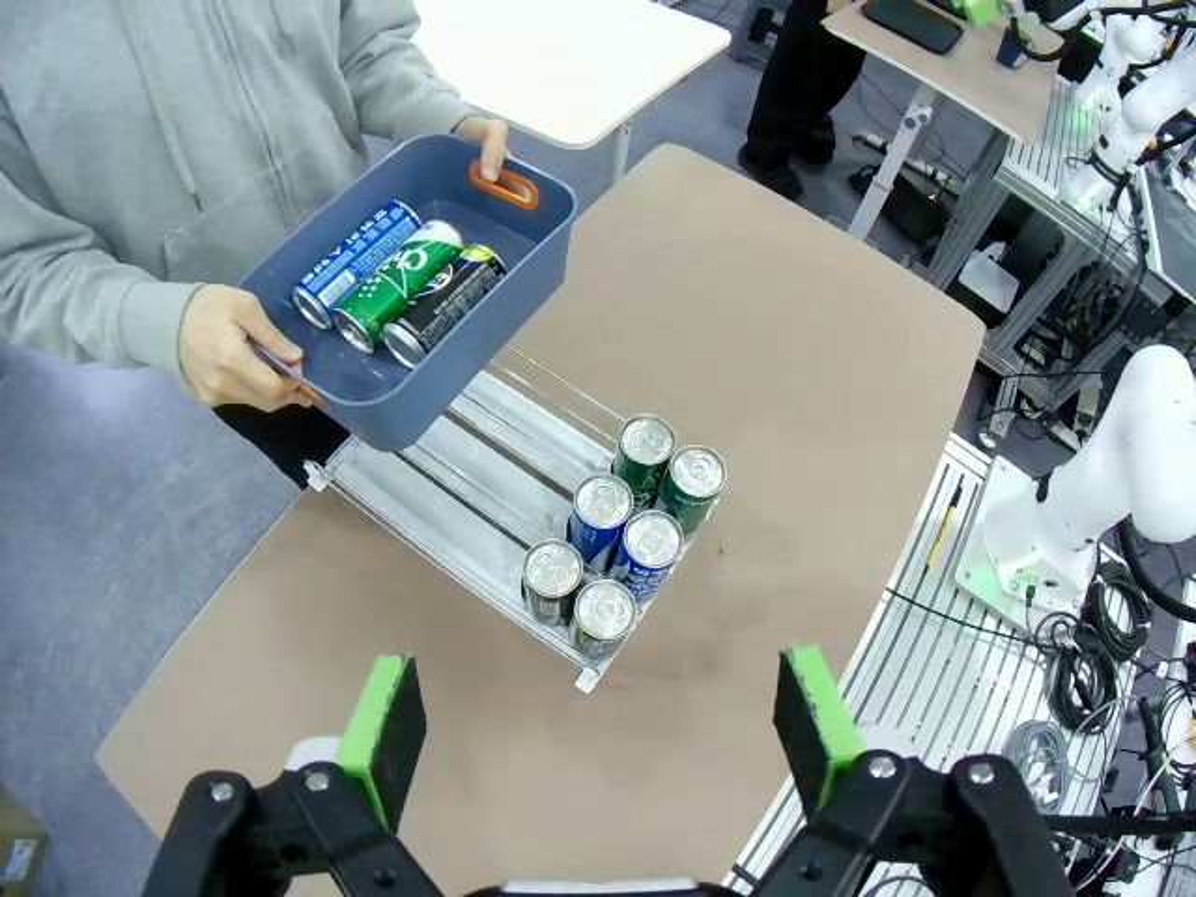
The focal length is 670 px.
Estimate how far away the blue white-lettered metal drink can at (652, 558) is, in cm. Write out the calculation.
True span ≈ 4.7 cm
Endpoints: (623, 539), (670, 570)
Span in the image = √((670 - 623)² + (570 - 539)²) = 56 px
Depth = focal length × true span / span in the image = 670 × 4.7 / 56 = 56.2 cm
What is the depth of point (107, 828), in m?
1.148
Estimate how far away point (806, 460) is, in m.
0.780
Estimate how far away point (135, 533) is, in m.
1.516
